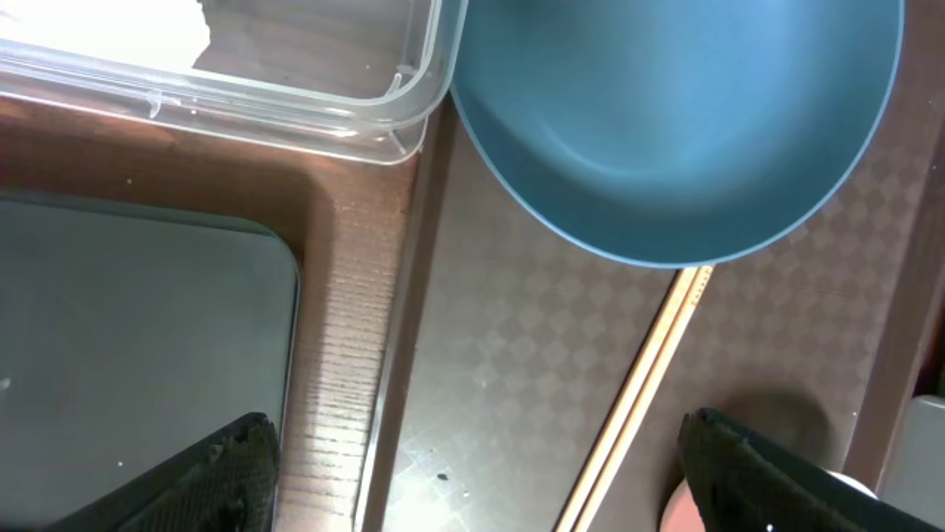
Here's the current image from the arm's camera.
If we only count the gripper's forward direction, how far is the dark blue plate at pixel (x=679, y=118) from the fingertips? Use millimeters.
It's 187 mm.
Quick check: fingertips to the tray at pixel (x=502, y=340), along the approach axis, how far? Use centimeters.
About 13.8 cm.
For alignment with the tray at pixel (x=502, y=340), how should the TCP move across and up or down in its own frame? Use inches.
Shift 0.6 in to the right and 2.9 in down.
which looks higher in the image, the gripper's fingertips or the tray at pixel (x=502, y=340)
In the image, the tray at pixel (x=502, y=340) appears higher than the gripper's fingertips.
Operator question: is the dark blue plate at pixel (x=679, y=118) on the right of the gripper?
yes
